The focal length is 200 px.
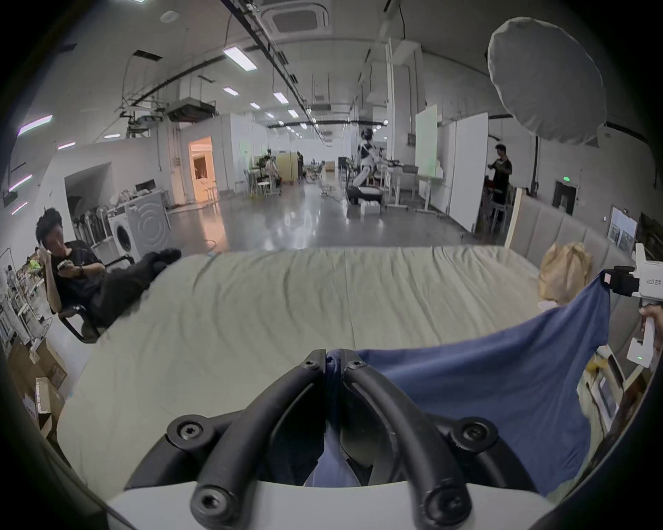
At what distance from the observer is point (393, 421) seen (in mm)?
50

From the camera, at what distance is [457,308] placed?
535 millimetres

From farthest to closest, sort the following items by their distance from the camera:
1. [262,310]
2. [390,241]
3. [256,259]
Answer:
[390,241]
[256,259]
[262,310]

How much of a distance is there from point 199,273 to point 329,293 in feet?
1.926

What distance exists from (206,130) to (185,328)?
733.5 cm

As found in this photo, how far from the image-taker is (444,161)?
9.817ft

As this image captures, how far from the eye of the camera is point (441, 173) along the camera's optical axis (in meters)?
3.035

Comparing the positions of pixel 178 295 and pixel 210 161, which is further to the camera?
pixel 210 161

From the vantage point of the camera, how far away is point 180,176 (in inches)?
200.89

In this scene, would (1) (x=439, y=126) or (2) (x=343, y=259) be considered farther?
(1) (x=439, y=126)

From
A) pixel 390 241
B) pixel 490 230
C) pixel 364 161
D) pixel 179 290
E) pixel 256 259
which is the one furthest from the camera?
pixel 364 161

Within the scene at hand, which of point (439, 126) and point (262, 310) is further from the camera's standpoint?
point (439, 126)

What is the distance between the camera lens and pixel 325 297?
0.611 metres

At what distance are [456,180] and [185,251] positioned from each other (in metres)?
4.418

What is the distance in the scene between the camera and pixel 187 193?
5.435 meters

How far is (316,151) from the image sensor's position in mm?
6178

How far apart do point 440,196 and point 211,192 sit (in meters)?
6.723

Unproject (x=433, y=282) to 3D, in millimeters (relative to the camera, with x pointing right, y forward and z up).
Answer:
(377, 664, -61)

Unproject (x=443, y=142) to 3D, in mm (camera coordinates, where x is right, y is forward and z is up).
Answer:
(2152, 2890, 2366)

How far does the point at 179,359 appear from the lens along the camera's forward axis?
373 mm

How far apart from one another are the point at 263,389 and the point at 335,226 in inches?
104.82

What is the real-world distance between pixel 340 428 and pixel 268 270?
727mm

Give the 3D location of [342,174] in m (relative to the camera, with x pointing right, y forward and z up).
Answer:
(0.357, 6.091, 3.045)
